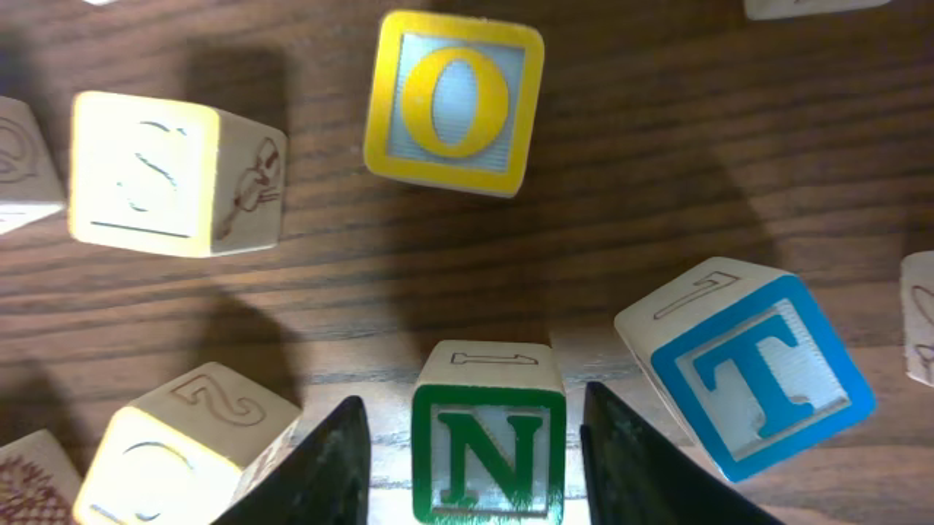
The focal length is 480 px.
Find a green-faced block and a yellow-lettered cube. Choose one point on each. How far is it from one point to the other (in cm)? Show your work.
Green-faced block: pixel (488, 403), depth ≈ 8.9 cm
Yellow-lettered cube: pixel (177, 162), depth ≈ 9.1 cm
Gap in the image plane ≈ 7.6 cm
Depth gap = 9.1 − 8.9 = 0.2 cm
Distance = √(gap in the image plane² + depth gap²) = √(7.6² + 0.2²) = 7.6 cm
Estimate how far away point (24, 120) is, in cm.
12.2
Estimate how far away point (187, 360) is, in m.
0.13
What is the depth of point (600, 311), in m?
0.12
